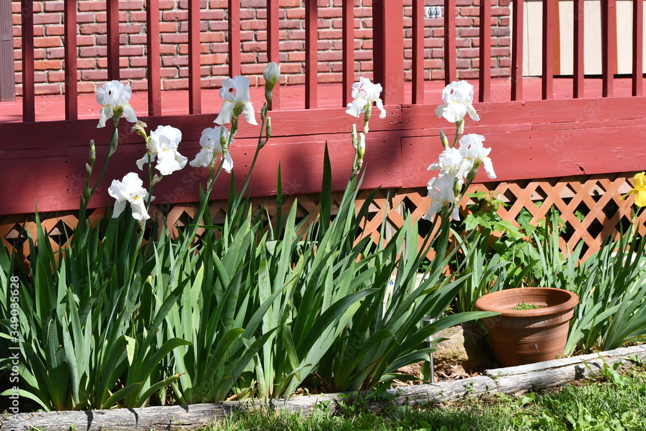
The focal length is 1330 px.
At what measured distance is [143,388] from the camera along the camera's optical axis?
4.50 meters

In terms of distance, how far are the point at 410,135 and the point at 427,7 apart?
5.87 m

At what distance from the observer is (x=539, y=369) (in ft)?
17.9

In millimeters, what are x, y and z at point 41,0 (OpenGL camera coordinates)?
(-2367, 1806, -11164)

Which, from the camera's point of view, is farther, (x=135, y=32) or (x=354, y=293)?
(x=135, y=32)

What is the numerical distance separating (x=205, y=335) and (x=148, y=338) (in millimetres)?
240

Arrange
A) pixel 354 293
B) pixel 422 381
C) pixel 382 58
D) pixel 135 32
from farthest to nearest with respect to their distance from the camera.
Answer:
1. pixel 135 32
2. pixel 382 58
3. pixel 422 381
4. pixel 354 293

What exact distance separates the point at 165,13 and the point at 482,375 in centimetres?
700

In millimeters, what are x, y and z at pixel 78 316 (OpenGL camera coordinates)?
(-773, -321, -4203)

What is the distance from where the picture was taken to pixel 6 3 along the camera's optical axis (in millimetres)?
9766

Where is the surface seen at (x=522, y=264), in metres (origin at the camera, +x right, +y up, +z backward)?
(1.02, -0.25, -6.80)

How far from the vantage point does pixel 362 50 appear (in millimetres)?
12586

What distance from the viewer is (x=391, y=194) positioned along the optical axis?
710cm

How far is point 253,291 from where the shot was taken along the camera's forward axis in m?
4.67

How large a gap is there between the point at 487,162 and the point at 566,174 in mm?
3404

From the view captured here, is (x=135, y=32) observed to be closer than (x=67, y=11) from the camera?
No

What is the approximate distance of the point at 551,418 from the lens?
480 cm

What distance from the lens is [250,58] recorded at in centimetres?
1216

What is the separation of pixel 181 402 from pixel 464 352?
1.70 meters

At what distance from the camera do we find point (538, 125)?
7.48 meters

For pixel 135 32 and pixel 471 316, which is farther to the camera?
pixel 135 32

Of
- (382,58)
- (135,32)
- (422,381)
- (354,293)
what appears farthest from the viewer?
(135,32)

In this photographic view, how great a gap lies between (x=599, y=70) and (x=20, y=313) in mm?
10223
